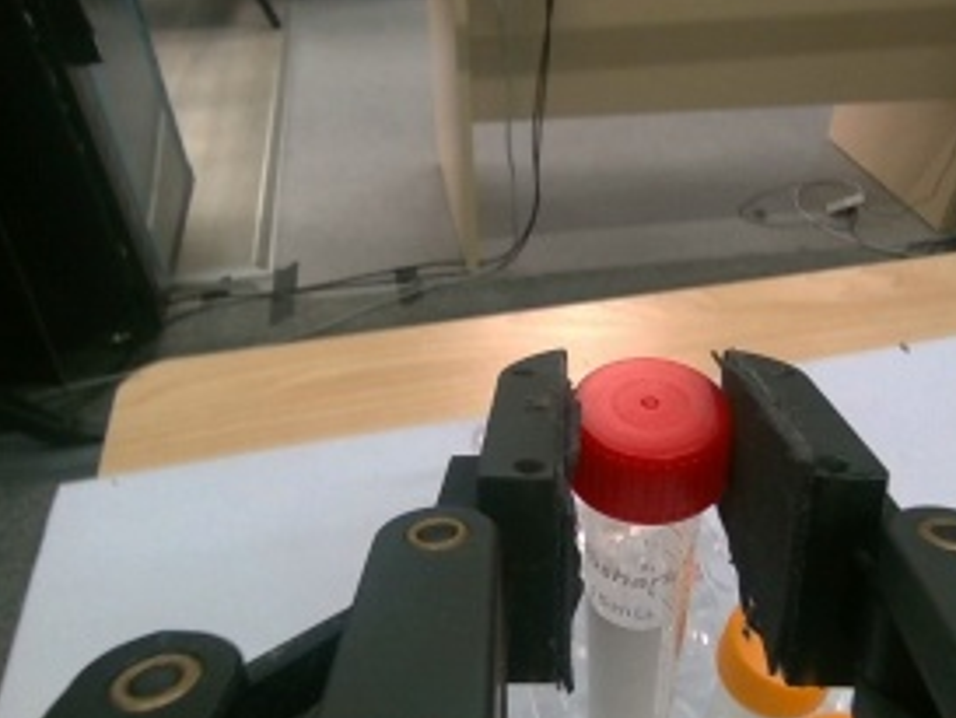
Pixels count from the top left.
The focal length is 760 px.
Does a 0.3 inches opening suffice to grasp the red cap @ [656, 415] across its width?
nope
